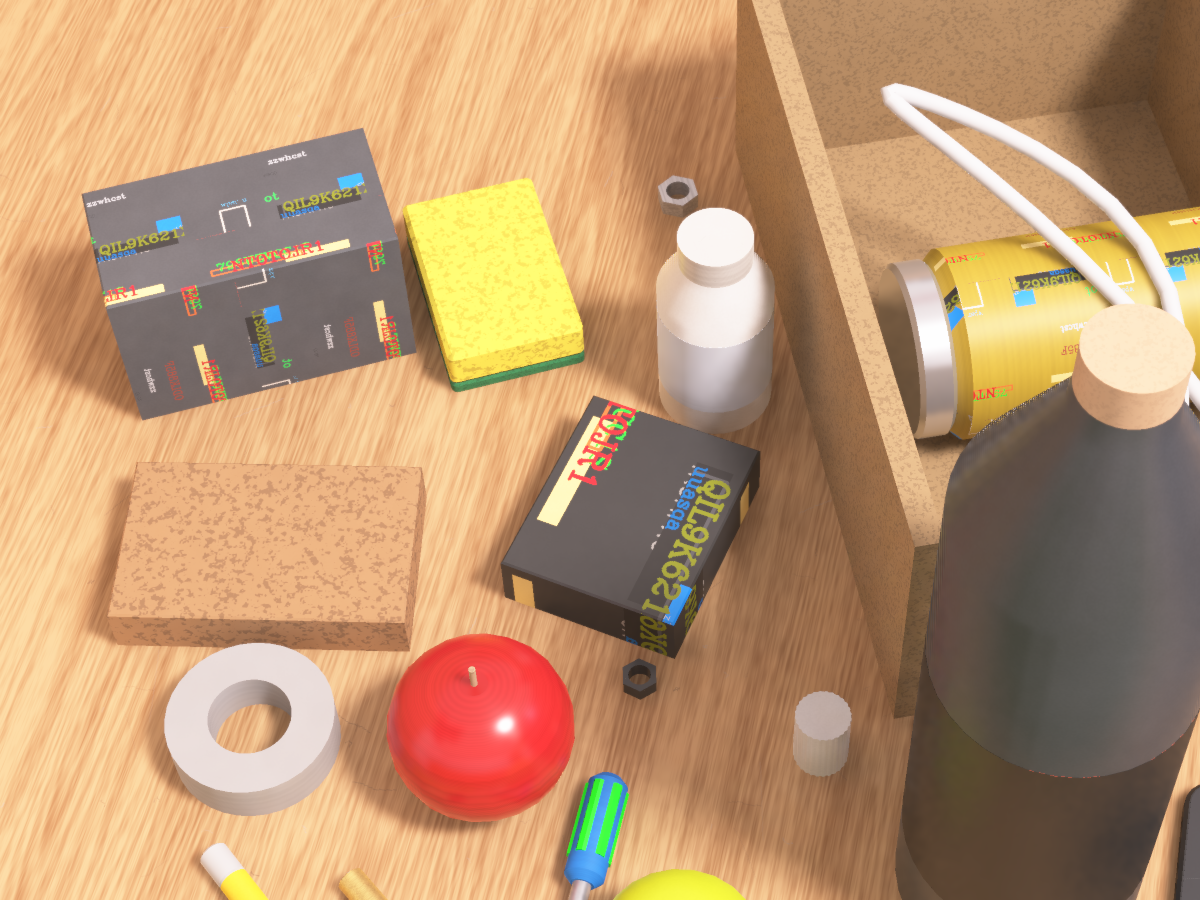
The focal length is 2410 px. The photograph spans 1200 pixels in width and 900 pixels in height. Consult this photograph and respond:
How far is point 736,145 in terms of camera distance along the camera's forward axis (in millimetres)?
1092

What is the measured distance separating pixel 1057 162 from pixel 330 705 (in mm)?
353

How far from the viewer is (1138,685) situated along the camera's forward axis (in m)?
0.691

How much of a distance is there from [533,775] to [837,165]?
35.3 centimetres

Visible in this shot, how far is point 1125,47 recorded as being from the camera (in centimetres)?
107.1

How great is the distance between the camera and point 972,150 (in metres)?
1.088

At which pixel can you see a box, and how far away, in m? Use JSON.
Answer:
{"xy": [632, 526], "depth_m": 0.948}

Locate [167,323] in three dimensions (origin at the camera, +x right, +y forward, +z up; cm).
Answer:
(-17.5, 97.5, 5.1)

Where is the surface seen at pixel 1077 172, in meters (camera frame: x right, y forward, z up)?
(0.188, 0.948, 0.109)

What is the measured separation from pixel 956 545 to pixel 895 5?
39.9 centimetres

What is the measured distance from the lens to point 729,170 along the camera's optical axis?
1.090 metres

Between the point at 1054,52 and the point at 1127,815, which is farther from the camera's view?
the point at 1054,52

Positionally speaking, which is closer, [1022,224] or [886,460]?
[886,460]

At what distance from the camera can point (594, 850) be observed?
2.886 ft

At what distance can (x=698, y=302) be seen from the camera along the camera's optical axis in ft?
3.103

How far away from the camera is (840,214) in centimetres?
91.5

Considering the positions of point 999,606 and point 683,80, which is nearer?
point 999,606

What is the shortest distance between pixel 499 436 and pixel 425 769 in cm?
18.8
